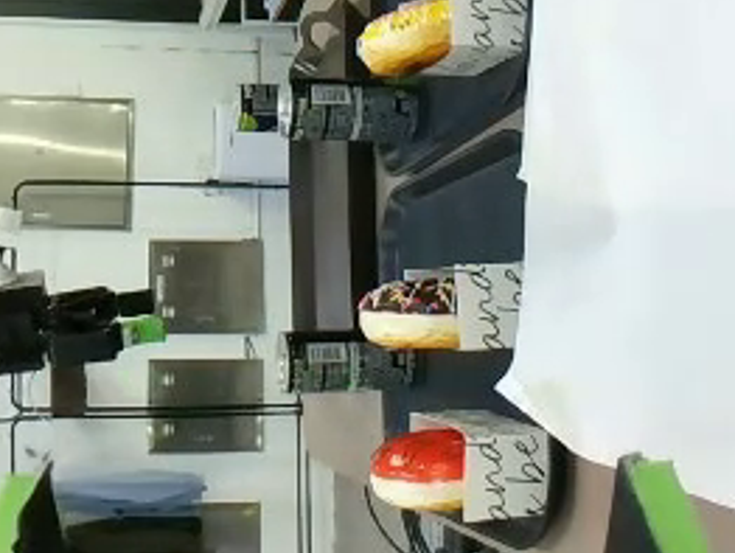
closer one? the spot at (318, 206) / the spot at (568, 211)
Return JSON.
=> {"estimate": "spot at (568, 211)"}
In this picture, how far from the camera is the spot at (239, 35) in cm? A rough figure will do. Return JSON.
=> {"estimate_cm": 453}
Distance of the spot at (335, 402) from the lens in cm? A rough figure will do. Return JSON.
=> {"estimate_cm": 109}
What's the camera's distance to the spot at (122, 172) in cm? A rough figure will do. Return JSON.
=> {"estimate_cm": 438}
Along the viewing direction, how far away is the spot at (293, 520) in cm? A rough figure will do. Return JSON.
=> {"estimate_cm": 455}
What is the depth value of the spot at (441, 293) in cm? A rough figure will do. Return JSON.
=> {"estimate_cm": 63}
Based on this photo, what's the distance between the spot at (318, 206) and the spot at (441, 293) in cm? A rough figure will do. Return JSON.
=> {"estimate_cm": 52}
